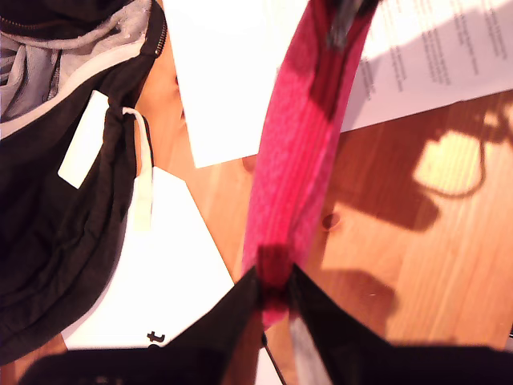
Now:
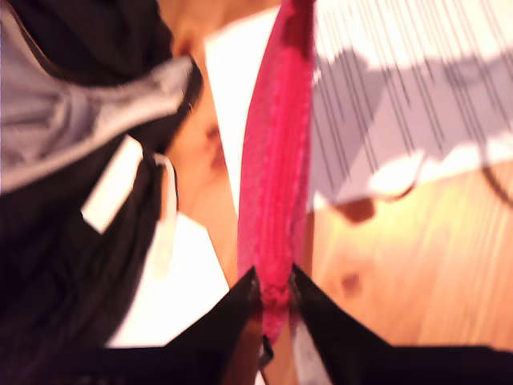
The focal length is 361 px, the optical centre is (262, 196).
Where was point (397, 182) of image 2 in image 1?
[376, 115]
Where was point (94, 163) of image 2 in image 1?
[62, 121]
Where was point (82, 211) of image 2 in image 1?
[58, 169]
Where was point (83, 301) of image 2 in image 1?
[69, 259]
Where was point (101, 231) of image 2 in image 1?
[77, 186]
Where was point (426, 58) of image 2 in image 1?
out of view
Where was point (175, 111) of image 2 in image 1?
[139, 56]
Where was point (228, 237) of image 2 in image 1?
[207, 186]
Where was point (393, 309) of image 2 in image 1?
[375, 246]
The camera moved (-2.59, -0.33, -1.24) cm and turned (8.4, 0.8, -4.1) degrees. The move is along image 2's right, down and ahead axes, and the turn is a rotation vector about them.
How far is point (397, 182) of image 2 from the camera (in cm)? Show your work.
In image 1: (376, 115)
Lens distortion: small
Corrected for the turn = (376, 115) rotated by (-8.4, -0.8, 4.1) degrees = (372, 177)
Disparity in x = 372 − 397 = -25 px
Pixels from centre = 372 − 262 = 110 px
Depth = (focal length × move right − pixels from centre × move ahead) ÷ disparity = (361 × (-2.59) − 110 × (-1.24)) ÷ (-25) = (-934.99 − (-136.4)) ÷ (-25) = -798.59 ÷ (-25) = 31.9 cm
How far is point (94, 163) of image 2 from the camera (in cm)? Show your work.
In image 1: (62, 121)
Lens distortion: small
Corrected for the turn = (62, 121) rotated by (-8.4, -0.8, 4.1) degrees = (64, 161)
Disparity in x = 64 − 94 = -30 px
Pixels from centre = 64 − 262 = -198 px
Depth = (focal length × move right − pixels from centre × move ahead) ÷ disparity = (361 × (-2.59) − (-198) × (-1.24)) ÷ (-30) = (-934.99 − 245.52) ÷ (-30) = -1180.51 ÷ (-30) = 39.4 cm
